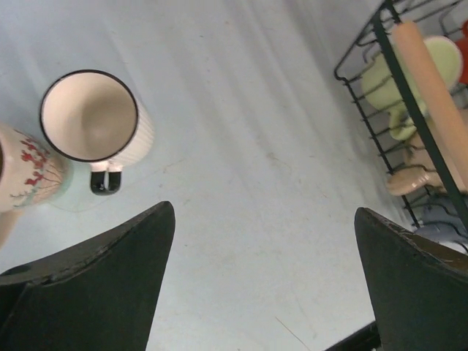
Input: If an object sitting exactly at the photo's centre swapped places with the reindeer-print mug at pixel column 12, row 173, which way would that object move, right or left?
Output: left
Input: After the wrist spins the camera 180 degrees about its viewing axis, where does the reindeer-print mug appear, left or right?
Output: right
